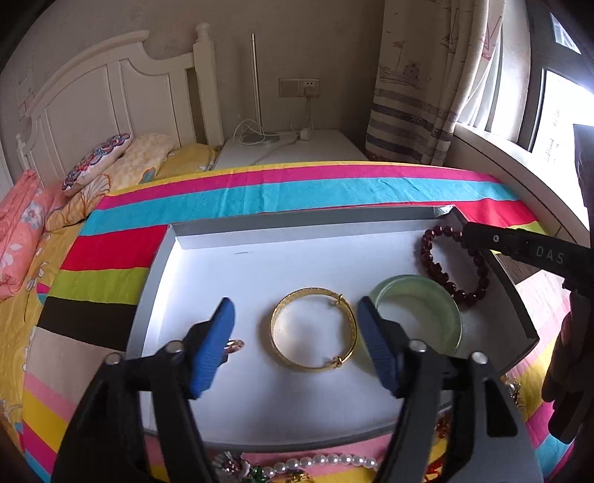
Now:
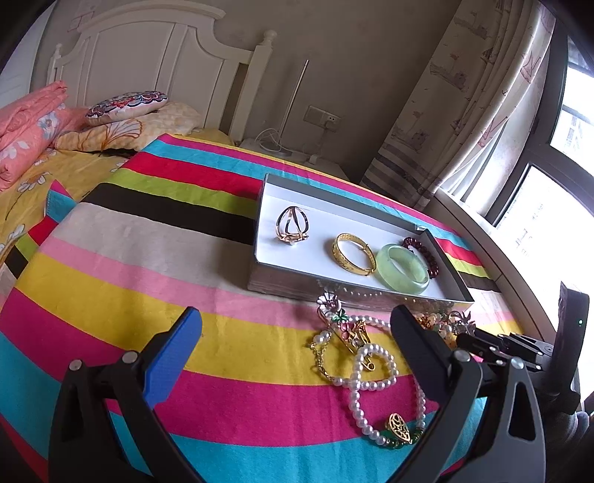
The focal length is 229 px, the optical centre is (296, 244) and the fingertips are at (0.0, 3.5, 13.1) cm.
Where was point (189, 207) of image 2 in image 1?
[104, 309]
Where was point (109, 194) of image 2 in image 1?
[51, 311]
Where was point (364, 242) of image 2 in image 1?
[334, 290]
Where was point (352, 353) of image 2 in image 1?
out of view
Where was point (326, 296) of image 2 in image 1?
[226, 454]
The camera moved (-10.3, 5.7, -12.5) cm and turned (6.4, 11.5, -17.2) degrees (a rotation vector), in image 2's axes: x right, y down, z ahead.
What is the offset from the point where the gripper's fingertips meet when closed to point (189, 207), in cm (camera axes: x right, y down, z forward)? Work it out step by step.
In image 1: (104, 309)
Lens distortion: too large to triangulate
Depth by eye: about 23.1 cm
Right of the camera: about -11.7 cm
Down from the camera: about -4.1 cm
Offset = (right, down, depth) - fingertips = (-11.7, -4.1, 23.1) - (0.0, 3.5, 13.1) = (-11.7, -7.6, 10.0) cm
If I closed now, would that point be between the fingertips? no
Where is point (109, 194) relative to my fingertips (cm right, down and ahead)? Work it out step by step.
In image 1: (51, 311)
Lens distortion: too large to triangulate
Depth by eye: about 19.5 cm
Right of the camera: about -21.7 cm
Down from the camera: about -5.8 cm
Offset = (right, down, depth) - fingertips = (-21.7, -5.8, 19.5) - (0.0, 3.5, 13.1) = (-21.7, -9.3, 6.4) cm
If I closed now, would that point be between the fingertips? no
